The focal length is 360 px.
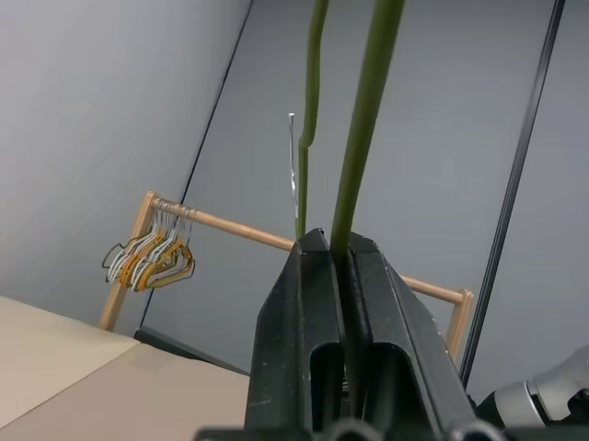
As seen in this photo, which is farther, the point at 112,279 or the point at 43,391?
the point at 112,279

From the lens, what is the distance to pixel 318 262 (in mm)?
74

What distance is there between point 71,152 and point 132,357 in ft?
1.727

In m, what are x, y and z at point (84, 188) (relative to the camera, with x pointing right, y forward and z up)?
(-0.564, 0.959, 0.089)

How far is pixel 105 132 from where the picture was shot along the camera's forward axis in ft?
3.188

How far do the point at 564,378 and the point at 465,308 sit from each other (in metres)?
0.434

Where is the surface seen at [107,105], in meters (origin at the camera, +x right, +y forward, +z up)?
(-0.497, 0.948, 0.310)

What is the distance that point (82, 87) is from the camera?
2.804 feet

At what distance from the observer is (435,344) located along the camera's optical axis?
63mm

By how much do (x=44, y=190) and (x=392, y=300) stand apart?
98.5cm

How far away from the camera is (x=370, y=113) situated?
6.3 centimetres

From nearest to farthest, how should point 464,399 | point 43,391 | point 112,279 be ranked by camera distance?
point 464,399 < point 43,391 < point 112,279

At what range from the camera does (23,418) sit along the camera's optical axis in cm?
42.8

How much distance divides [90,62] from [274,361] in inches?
39.90

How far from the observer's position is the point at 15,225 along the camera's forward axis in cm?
78.8

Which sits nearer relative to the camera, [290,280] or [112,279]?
[290,280]

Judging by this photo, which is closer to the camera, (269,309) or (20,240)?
(269,309)

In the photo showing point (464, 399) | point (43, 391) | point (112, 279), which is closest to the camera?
point (464, 399)

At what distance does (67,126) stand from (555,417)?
3.352 ft

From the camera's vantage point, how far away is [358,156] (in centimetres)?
6.9

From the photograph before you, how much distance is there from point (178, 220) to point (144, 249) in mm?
108

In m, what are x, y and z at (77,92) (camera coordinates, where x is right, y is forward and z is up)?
(-0.514, 0.845, 0.308)

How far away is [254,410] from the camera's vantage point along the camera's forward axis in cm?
5.6
